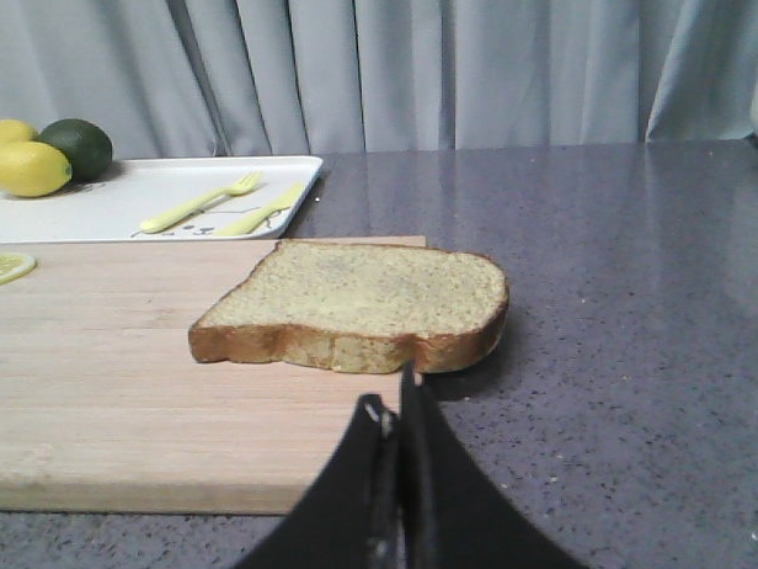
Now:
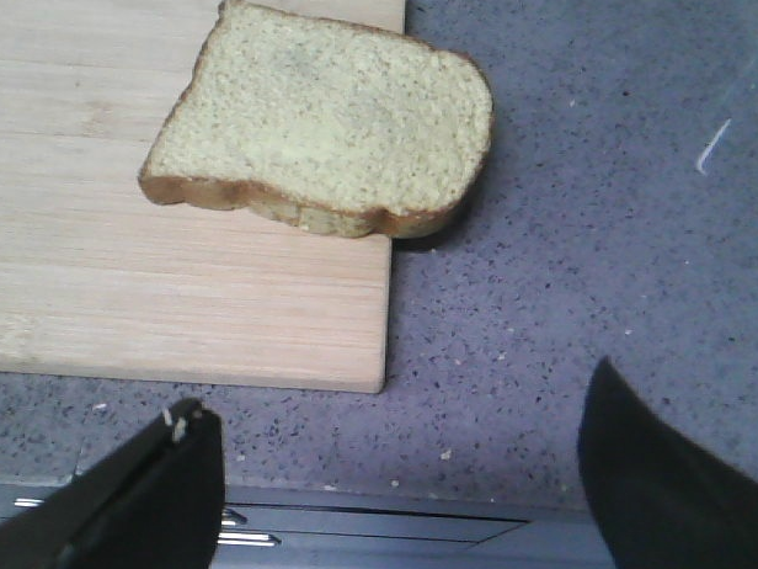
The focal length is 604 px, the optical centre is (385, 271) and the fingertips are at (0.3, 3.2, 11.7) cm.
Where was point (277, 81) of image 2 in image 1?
[318, 274]
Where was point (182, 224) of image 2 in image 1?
[222, 374]
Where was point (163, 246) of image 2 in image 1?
[200, 390]
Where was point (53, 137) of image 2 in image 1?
[120, 330]
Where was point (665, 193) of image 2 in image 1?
[693, 351]
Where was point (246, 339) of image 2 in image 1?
[271, 451]
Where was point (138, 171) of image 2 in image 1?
[190, 327]
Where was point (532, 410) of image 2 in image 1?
[599, 528]
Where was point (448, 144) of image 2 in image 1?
[468, 298]
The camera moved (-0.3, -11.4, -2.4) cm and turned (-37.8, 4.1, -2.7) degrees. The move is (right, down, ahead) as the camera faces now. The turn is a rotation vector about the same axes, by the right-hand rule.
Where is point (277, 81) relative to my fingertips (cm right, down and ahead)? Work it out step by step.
In image 1: (318, 274)
Lens distortion: small
Corrected for the turn = (318, 274) rotated by (37.8, -4.1, 2.7) degrees = (260, -202)
Parallax in y = -202 - 81 = -283 px
Pixels from centre = -202 - 271 = -473 px
Depth = (focal length * move down - pixels from centre * move ahead) / parallax = (604 * (-11.4) - (-473) * (-2.4)) / (-283) = (-6885.6 - 1135.2) / (-283) = -8020.8 / (-283) = 28.3 cm
Right of the camera ~ -5.0 cm
Down from the camera ~ -8.8 cm
From the fingertips = (right, down, depth) - fingertips = (-5.0, -8.8, 28.3) - (0.3, 3.2, 11.7) = (-5.3, -12.0, 16.6) cm
Between the fingers? no
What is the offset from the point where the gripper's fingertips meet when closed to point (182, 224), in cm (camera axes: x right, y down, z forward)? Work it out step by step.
In image 1: (222, 374)
Lens distortion: small
Corrected for the turn = (222, 374) rotated by (37.8, -4.1, 2.7) degrees = (155, -66)
Parallax in y = -66 - 224 = -290 px
Pixels from centre = -66 - 271 = -337 px
Depth = (focal length * move down - pixels from centre * move ahead) / parallax = (604 * (-11.4) - (-337) * (-2.4)) / (-290) = (-6885.6 - 808.8) / (-290) = -7694.4 / (-290) = 26.5 cm
Right of the camera = (x - centre x) * depth / focal length = (182 - 385) * 26.5 / 604 = -8.9 cm
Down from the camera = (y - centre y) * depth / focal length = (224 - 271) * 26.5 / 604 = -2.1 cm
From the fingertips = (right, down, depth) - fingertips = (-8.9, -2.1, 26.5) - (0.3, 3.2, 11.7) = (-9.2, -5.3, 14.8) cm
Between the fingers? no
